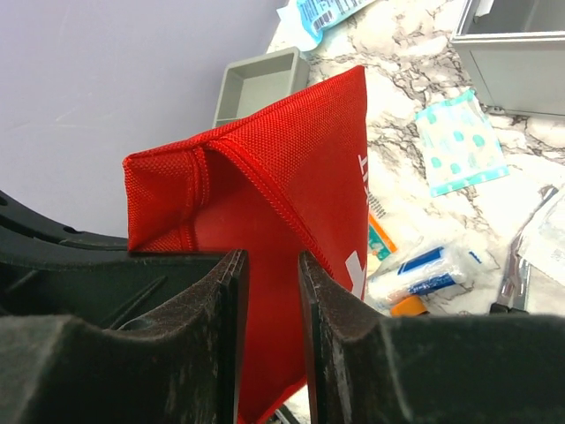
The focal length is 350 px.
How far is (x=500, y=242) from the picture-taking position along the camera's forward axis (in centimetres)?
28.3

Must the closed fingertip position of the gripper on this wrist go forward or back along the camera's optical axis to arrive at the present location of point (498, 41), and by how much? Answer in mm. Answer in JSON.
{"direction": "forward", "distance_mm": 48}

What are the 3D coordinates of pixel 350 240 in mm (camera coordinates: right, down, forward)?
(33, 13, 177)

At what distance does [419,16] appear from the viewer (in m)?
0.363

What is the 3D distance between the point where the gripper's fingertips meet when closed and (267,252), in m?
0.014

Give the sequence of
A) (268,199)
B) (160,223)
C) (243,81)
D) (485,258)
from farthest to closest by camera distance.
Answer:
(243,81) → (485,258) → (160,223) → (268,199)

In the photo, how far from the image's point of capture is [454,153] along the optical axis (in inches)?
12.42

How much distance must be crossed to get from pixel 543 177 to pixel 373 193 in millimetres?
145

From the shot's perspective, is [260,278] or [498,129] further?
[498,129]

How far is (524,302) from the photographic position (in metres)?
0.264

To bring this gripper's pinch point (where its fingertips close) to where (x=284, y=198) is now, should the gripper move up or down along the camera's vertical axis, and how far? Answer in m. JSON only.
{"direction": "up", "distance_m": 0.025}

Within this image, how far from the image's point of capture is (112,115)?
1.511 ft

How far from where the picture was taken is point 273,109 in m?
0.134

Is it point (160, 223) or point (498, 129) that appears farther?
point (498, 129)

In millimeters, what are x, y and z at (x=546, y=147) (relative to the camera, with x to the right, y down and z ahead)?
(209, -53, 273)

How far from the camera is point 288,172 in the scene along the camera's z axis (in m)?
0.127

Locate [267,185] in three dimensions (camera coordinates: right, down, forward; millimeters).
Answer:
(-6, -10, 119)

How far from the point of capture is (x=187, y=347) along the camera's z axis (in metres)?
0.073

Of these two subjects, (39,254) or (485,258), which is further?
(485,258)

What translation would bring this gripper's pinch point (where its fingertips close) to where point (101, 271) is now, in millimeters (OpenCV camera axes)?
(-75, 5, 1)

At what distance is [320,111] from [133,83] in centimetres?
40.5

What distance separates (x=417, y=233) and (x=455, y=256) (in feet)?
0.166

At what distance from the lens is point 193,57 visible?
19.53 inches

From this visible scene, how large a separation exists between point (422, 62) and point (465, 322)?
382 millimetres

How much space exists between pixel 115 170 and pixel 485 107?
0.465 metres

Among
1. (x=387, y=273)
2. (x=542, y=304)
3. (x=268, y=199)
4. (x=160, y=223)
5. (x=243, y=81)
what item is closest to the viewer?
(x=268, y=199)

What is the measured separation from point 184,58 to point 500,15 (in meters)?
0.396
